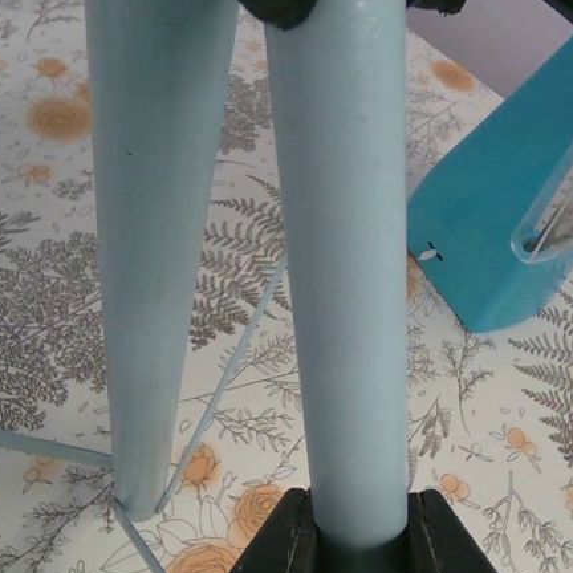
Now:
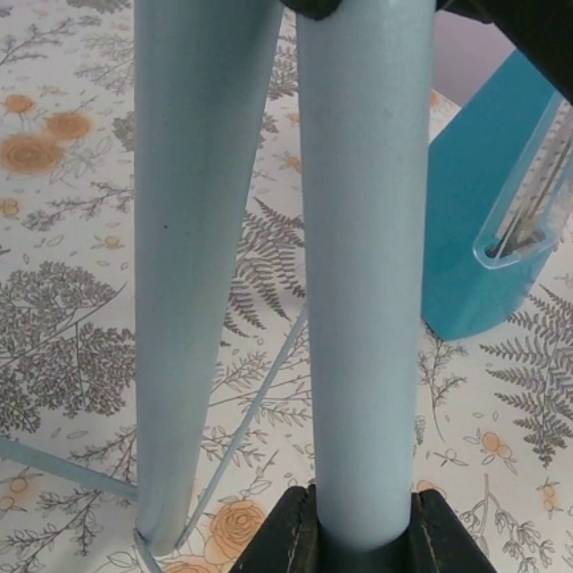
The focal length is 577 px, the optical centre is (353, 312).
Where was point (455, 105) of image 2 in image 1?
[493, 92]
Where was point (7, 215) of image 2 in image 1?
[37, 182]
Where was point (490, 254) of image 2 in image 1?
[527, 247]
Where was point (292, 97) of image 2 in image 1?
hidden
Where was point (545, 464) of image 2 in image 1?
[570, 464]
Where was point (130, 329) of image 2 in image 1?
hidden
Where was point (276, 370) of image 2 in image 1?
hidden
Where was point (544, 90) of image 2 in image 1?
out of view
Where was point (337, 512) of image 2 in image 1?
on the gripper
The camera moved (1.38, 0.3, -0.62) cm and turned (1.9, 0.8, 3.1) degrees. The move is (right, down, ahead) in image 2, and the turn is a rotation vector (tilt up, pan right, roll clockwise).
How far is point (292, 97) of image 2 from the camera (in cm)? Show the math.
Match in image 1: hidden, so can't triangulate
Depth ≈ 51.0 cm
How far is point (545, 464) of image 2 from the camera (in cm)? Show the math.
Match in image 1: (570, 464)
Lens distortion: small
Corrected for the turn = (570, 464) rotated by (-1.9, -0.8, -3.1) degrees = (571, 472)
Shift in x = 571 − 545 = 26 px
Pixels from centre = 571 − 353 = 218 px
Depth = (focal length × move right − pixels from centre × move ahead) / shift = (577 × 1.38 − 218 × (-0.62)) / 26 = (796.26 − (-135.16)) / 26 = 931.42 / 26 = 35.8 cm
